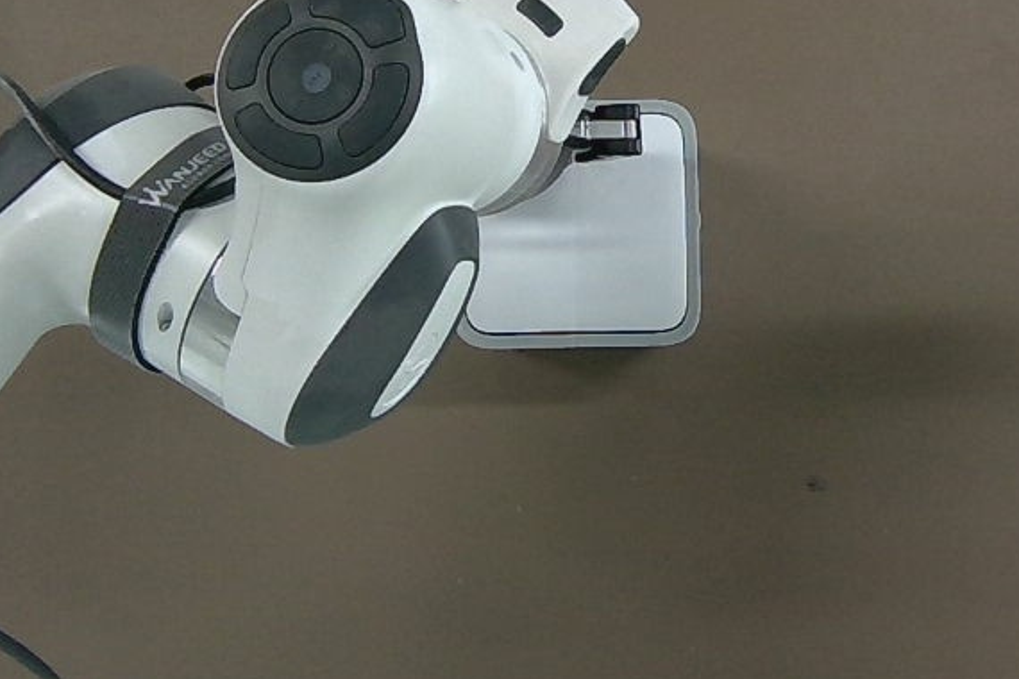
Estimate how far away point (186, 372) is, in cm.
44.6
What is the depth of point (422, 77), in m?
0.397
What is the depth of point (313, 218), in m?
0.402
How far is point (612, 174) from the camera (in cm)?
73.6
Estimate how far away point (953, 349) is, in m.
0.844
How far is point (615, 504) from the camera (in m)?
0.837
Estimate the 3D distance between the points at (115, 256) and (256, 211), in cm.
6.7
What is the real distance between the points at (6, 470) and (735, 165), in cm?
54.1
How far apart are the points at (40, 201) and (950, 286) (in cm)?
61.0
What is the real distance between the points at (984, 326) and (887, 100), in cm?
16.9
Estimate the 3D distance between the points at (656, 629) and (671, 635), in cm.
1.0
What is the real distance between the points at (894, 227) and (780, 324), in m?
0.105
